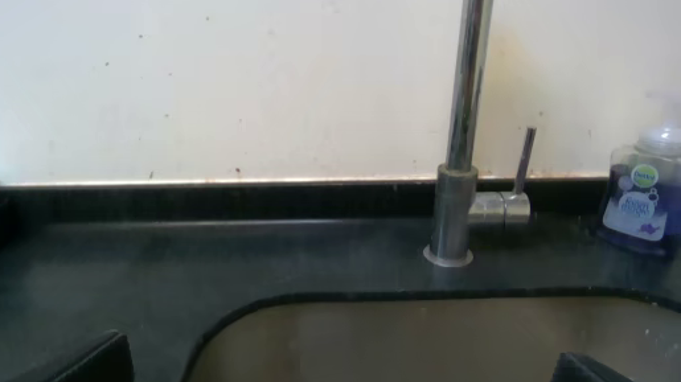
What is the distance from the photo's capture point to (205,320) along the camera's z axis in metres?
0.360

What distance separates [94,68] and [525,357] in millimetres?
532

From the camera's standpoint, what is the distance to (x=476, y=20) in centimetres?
36.0

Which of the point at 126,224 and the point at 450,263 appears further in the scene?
the point at 126,224

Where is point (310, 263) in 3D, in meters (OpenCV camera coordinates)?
(-0.030, 0.073, 0.433)

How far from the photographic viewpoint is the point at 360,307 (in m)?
0.386

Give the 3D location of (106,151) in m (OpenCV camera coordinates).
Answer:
(-0.271, -0.046, 0.503)

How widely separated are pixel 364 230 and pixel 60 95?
0.368m

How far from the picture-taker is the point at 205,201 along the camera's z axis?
0.510m

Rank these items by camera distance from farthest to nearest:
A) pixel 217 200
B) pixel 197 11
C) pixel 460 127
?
pixel 217 200 > pixel 197 11 > pixel 460 127

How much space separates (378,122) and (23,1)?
15.13 inches

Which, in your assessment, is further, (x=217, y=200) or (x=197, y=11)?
(x=217, y=200)

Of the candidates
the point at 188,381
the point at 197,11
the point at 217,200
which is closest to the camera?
the point at 188,381

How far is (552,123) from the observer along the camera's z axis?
503 mm

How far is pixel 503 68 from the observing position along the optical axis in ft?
1.574

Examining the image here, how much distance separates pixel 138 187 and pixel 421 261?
33.5cm

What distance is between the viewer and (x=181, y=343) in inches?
13.19

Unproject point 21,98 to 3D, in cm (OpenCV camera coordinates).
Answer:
(-35.2, -10.2, 48.1)

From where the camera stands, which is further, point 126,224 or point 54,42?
point 126,224

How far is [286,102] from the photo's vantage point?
1.594ft

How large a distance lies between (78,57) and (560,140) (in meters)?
0.545

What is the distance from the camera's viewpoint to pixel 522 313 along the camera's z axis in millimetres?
392

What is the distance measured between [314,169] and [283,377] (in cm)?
23.5
